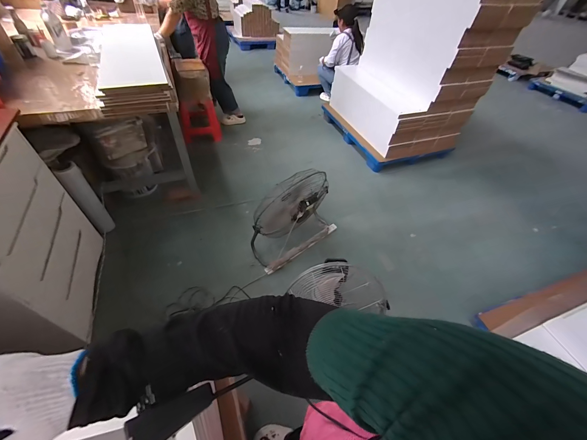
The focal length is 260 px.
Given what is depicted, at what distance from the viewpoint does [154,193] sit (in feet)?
5.75

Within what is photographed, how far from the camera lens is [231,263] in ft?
5.11

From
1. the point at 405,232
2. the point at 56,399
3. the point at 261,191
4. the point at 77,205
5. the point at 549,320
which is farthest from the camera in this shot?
the point at 261,191

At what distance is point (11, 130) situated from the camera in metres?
1.00

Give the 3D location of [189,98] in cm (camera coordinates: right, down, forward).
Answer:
(-80.0, -93.7, 198.3)

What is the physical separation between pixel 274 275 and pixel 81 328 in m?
0.94

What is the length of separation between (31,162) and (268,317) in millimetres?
1377

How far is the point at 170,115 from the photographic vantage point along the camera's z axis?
142.2 centimetres

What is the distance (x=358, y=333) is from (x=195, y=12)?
88.83 inches

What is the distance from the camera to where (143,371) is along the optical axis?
0.23 meters

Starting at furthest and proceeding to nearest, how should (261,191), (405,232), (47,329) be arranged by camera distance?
1. (261,191)
2. (405,232)
3. (47,329)

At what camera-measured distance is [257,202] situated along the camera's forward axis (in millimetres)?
1796

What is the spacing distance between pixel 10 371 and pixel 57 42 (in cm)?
205.8

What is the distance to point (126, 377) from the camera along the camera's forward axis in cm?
22.9

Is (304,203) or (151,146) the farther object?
(151,146)

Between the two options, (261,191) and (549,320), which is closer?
(549,320)

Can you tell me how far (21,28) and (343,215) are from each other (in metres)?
2.29

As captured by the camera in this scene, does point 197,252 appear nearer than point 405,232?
Yes

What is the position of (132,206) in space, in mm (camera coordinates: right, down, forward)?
(-1055, -88, 1694)

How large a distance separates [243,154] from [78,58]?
119.9cm

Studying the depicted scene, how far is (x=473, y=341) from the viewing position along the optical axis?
194mm

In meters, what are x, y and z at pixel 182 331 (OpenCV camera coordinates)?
(-0.114, 0.114, 0.264)

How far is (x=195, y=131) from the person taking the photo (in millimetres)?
2088
